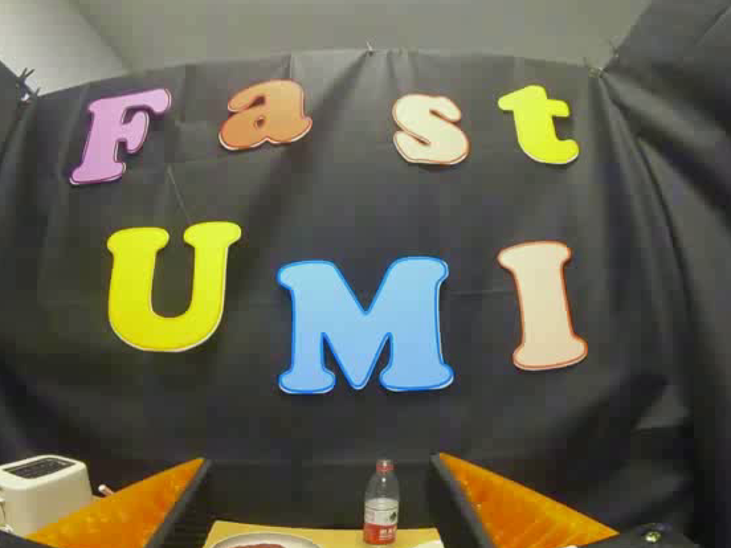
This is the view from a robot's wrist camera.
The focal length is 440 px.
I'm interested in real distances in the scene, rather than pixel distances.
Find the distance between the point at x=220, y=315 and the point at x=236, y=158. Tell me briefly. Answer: Somewhere around 44.1 centimeters.
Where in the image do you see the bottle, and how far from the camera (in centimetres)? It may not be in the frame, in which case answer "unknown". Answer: x=380, y=507, 62.3 centimeters
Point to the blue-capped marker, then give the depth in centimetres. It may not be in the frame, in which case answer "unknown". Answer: unknown
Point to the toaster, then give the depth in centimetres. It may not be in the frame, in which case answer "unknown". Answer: x=37, y=490, 44.5 centimeters
